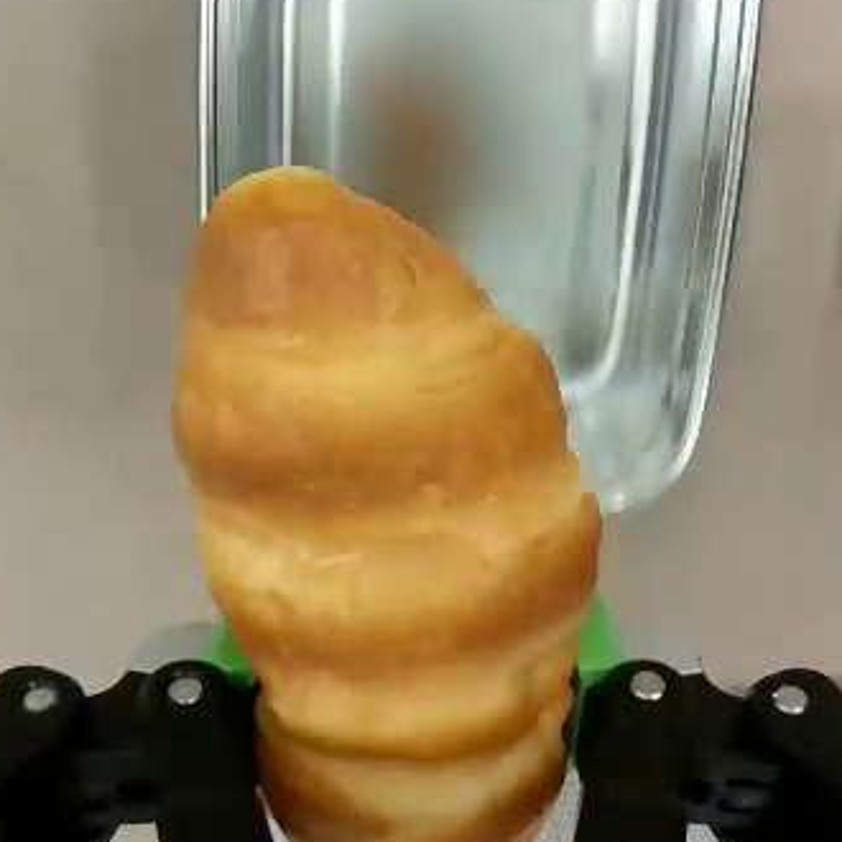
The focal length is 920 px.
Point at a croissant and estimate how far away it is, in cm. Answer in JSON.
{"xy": [396, 511], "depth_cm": 9.0}
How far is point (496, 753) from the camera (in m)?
0.095
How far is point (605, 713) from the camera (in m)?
0.096
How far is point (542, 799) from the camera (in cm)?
10.1
